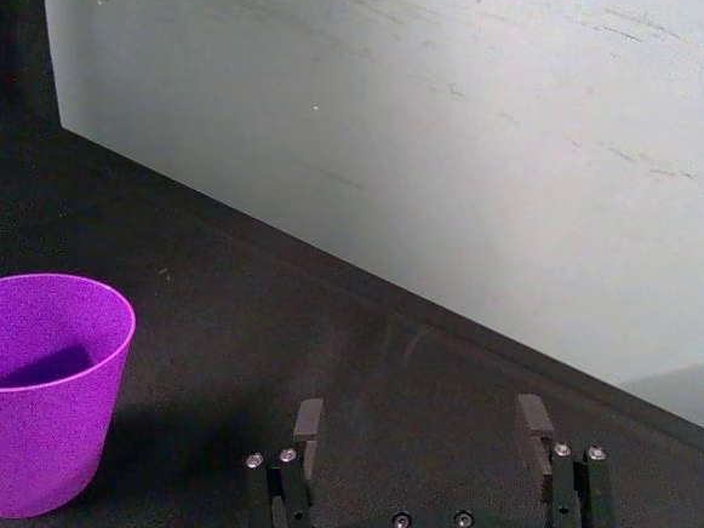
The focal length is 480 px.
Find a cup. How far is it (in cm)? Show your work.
Location: (66, 325)
Edges: (67, 275), (67, 501)
Apparent size = 501 − 275 = 226 px
True size ≈ 9.7 cm
Depth = focal length × true size ÷ apparent size = 480 × 9.7 ÷ 226 = 20.6 cm
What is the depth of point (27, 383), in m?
0.201
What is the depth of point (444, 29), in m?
0.621
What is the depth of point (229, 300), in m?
0.349
